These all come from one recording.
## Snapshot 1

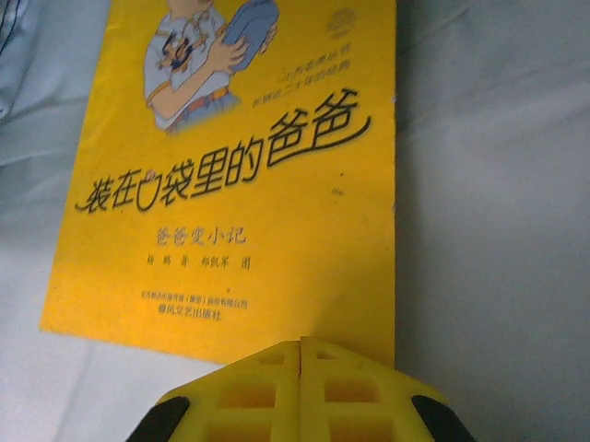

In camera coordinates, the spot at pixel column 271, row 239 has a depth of 112 millimetres.
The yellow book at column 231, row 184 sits 125 millimetres from the camera.
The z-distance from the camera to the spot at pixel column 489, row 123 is 96 millimetres.
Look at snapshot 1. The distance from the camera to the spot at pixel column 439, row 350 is 90 millimetres.
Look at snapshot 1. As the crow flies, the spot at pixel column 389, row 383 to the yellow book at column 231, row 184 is 82 millimetres.
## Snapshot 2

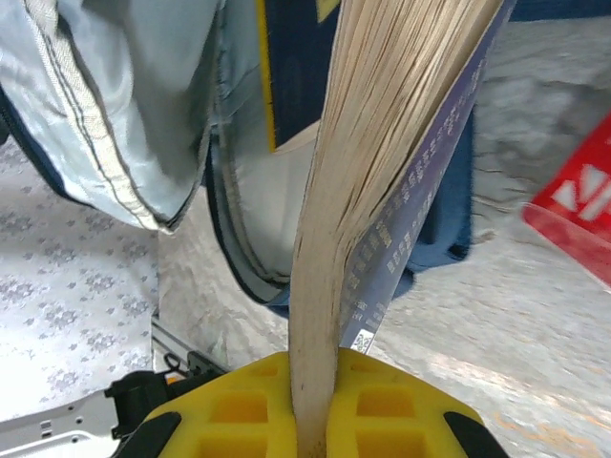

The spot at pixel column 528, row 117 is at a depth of 218 millimetres.
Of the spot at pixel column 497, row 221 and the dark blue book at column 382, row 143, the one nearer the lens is the dark blue book at column 382, row 143.
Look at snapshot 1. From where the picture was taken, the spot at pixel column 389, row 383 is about 68 millimetres away.
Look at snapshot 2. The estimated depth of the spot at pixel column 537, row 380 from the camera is 217 millimetres.
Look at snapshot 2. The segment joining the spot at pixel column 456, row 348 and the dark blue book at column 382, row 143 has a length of 234 millimetres.
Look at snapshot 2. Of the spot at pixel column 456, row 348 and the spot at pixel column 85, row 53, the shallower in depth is the spot at pixel column 85, row 53.
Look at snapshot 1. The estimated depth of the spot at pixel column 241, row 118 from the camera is 129 millimetres.
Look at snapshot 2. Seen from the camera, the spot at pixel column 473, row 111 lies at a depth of 238 millimetres.
